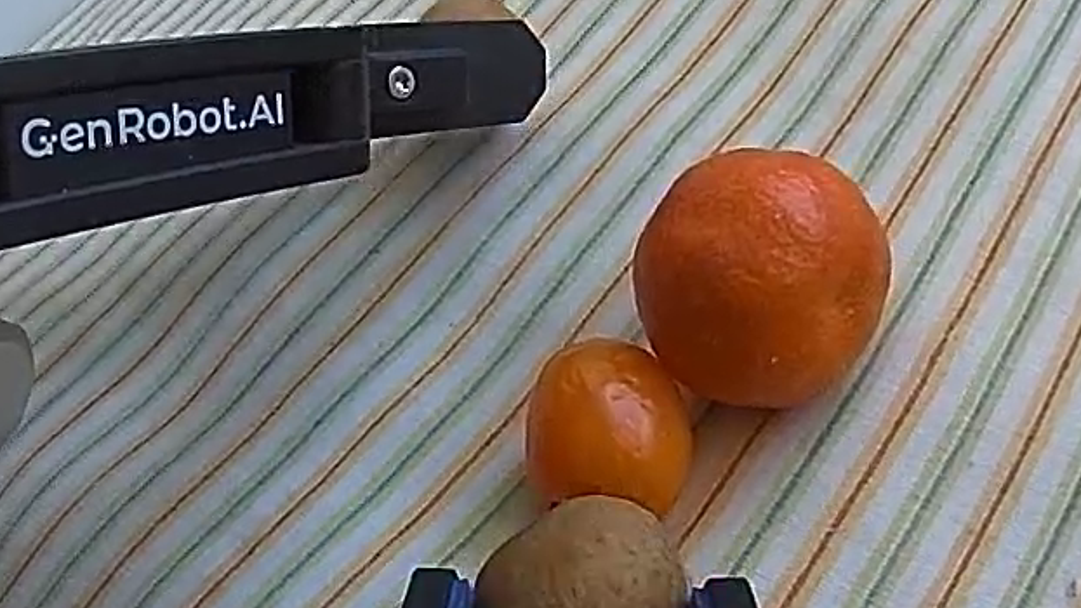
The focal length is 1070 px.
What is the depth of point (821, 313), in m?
0.138
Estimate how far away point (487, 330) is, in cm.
17.9
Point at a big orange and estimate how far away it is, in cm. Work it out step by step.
Location: (767, 254)
Edges: (694, 387), (828, 164)
Apparent size = √((828 − 694)² + (387 − 164)²) = 260 px
True size ≈ 3.6 cm
Distance = focal length × true size / apparent size = 1070 × 3.6 / 260 = 14.8 cm
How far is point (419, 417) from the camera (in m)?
0.171
